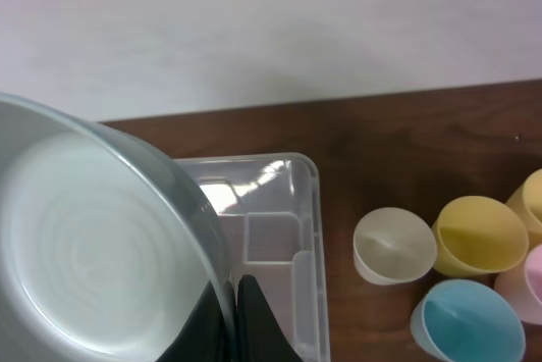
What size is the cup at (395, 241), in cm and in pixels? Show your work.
True span ≈ 7.5 cm
Edges: (395, 208), (395, 282)
Span in pixels = 282 − 208 = 74 px
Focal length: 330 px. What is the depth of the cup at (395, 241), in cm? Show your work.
Depth = focal length × true span / span in pixels = 330 × 7.5 / 74 = 33.4 cm
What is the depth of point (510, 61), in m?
0.438
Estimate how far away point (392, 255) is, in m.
0.340
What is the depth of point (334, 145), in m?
0.485
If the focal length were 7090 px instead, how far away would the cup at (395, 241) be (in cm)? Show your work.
Depth = focal length × true span / span in pixels = 7090 × 7.5 / 74 = 718.6 cm
